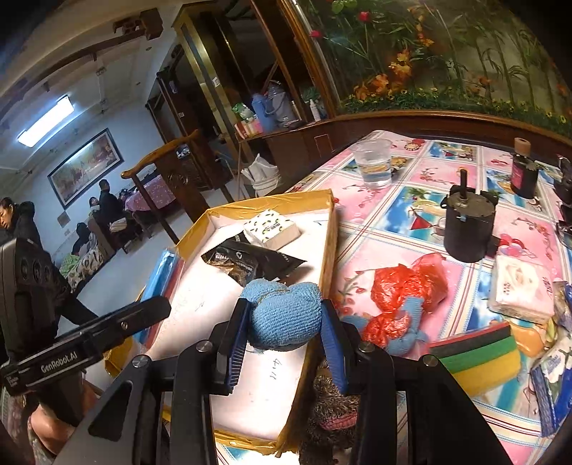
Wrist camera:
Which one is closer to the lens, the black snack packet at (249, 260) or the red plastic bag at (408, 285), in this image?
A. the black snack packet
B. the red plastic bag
B
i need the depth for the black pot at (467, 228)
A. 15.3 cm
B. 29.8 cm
A
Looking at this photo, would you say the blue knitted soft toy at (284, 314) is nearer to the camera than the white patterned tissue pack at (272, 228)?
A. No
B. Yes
B
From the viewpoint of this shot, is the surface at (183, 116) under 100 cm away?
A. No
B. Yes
A
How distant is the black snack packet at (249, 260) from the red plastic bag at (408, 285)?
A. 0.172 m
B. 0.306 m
A
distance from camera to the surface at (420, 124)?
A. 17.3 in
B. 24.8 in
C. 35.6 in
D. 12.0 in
C
